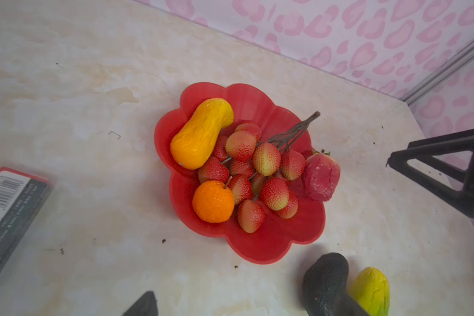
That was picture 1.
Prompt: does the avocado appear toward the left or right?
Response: right

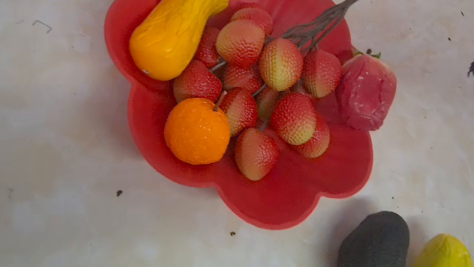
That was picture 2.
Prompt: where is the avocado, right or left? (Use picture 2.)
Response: right

